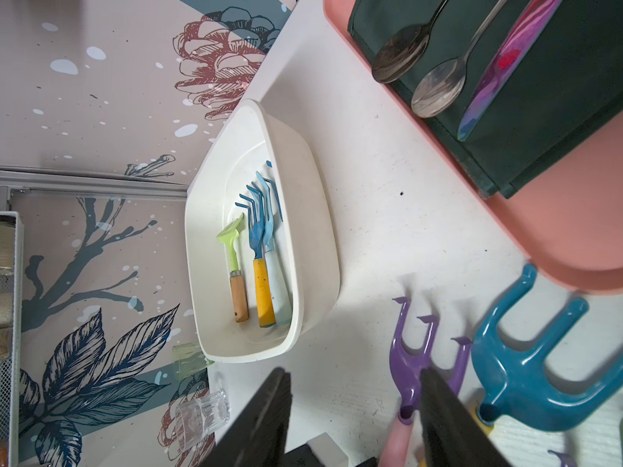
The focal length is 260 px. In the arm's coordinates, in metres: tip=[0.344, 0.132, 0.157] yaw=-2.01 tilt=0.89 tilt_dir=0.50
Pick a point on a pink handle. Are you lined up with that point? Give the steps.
Pink handle: pixel (395, 450)
Where the gripper would land, going straight down: (489, 304)
Offset right in the image: about -0.073 m
Offset up in the image: about -0.132 m
Image right, in the arm's axes = (cos(yaw), sin(yaw)) = (cos(-2.01), sin(-2.01)) = (-0.425, -0.905)
Image up, in the arm's axes = (-sin(yaw), cos(yaw)) = (0.905, -0.425)
Move = offset right * image right + offset up * image up = -0.073 * (-0.425, -0.905) + (-0.132) * (0.905, -0.425) = (-0.088, 0.122) m
Target = tip + move = (0.344, 0.132) + (-0.088, 0.122) = (0.256, 0.254) m
Length of the move = sqrt((-0.088)^2 + 0.122^2) = 0.150 m
Lined up (within 0.02 m)? 0.150 >= 0.02, so no
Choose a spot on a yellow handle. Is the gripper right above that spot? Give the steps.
Yellow handle: pixel (265, 313)
Where the gripper would land, going straight down: (489, 304)
Offset right in the image: about -0.314 m
Offset up in the image: about -0.066 m
Image right, in the arm's axes = (cos(yaw), sin(yaw)) = (cos(-2.01), sin(-2.01)) = (-0.425, -0.905)
Image up, in the arm's axes = (-sin(yaw), cos(yaw)) = (0.905, -0.425)
Move = offset right * image right + offset up * image up = -0.314 * (-0.425, -0.905) + (-0.066) * (0.905, -0.425) = (0.074, 0.312) m
Target = tip + move = (0.344, 0.132) + (0.074, 0.312) = (0.418, 0.444) m
Length of the move = sqrt(0.074^2 + 0.312^2) = 0.321 m
Lined up (within 0.02 m)? 0.321 >= 0.02, so no
